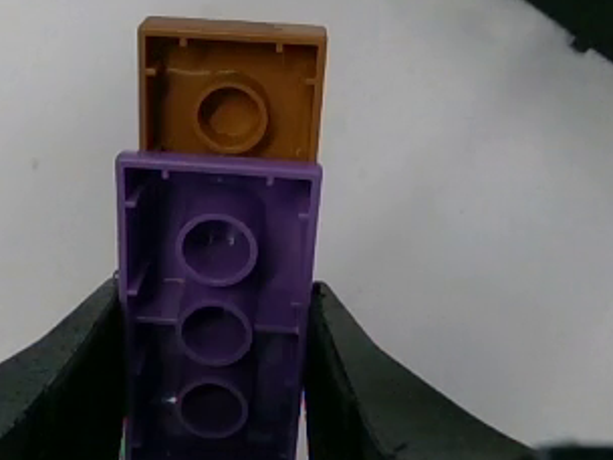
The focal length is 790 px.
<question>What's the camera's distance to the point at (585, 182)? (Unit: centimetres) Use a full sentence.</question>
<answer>From the lens, the point at (585, 182) is about 44.4 cm away.</answer>
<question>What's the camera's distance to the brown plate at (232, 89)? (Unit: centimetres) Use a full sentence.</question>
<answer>From the lens, the brown plate at (232, 89) is about 13.4 cm away.</answer>
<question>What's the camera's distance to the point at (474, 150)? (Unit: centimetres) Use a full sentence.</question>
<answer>From the lens, the point at (474, 150) is about 44.2 cm away.</answer>
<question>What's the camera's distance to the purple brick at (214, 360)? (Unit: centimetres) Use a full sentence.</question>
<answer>From the lens, the purple brick at (214, 360) is about 13.0 cm away.</answer>
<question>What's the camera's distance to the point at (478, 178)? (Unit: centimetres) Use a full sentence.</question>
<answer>From the lens, the point at (478, 178) is about 43.6 cm away.</answer>
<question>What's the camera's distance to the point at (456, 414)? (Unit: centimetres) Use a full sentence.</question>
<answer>From the lens, the point at (456, 414) is about 8.8 cm away.</answer>
